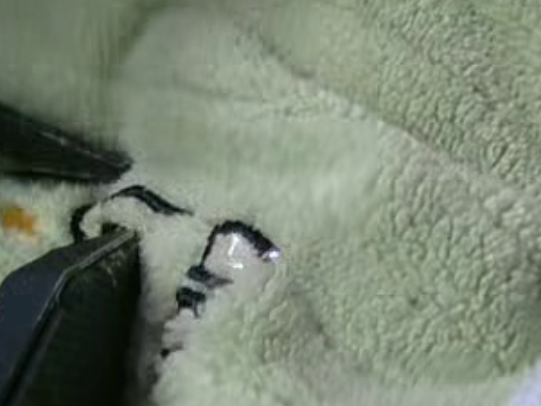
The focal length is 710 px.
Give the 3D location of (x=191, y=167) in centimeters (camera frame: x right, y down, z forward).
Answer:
(-1.1, -0.5, 10.3)

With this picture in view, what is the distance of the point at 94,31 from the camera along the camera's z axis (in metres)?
0.119

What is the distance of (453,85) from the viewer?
0.096 metres

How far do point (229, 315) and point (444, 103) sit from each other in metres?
0.040

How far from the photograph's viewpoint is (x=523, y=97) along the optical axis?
3.75 inches

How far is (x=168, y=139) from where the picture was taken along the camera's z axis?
4.20 inches

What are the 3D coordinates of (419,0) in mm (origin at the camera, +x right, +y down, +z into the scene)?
(22, -29, 102)

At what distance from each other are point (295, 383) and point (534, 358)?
0.089 feet

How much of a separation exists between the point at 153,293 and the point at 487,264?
0.141 feet

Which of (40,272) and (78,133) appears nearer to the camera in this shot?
(40,272)

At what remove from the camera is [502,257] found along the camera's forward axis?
3.28 inches

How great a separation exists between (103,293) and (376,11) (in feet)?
0.183

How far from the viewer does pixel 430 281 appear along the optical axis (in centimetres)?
8.3

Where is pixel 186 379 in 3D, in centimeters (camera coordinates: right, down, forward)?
(-1.0, 2.1, 8.3)

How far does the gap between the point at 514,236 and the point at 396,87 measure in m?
0.027

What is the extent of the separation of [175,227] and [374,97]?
3.3 cm

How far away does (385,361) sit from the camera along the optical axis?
8.1 cm

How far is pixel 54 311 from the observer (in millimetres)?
72

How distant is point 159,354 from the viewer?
0.088 metres
